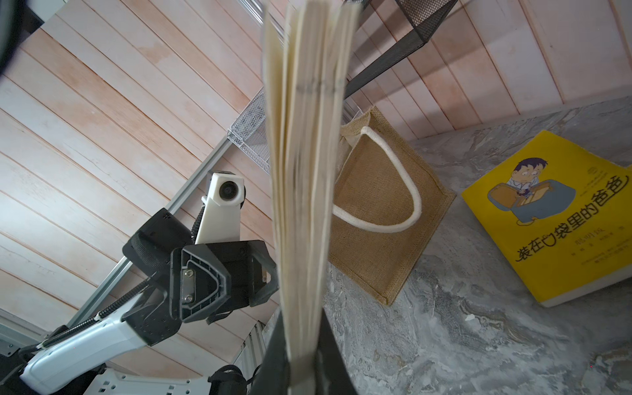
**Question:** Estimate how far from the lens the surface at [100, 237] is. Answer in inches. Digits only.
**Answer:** 23.7

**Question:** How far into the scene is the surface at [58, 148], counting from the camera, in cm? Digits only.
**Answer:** 56.2

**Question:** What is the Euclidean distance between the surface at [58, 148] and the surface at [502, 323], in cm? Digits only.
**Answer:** 95.5

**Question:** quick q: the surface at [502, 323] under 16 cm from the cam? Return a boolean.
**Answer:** false

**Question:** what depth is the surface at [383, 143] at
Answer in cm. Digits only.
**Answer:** 36.3

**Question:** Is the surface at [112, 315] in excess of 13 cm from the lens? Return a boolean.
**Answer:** true

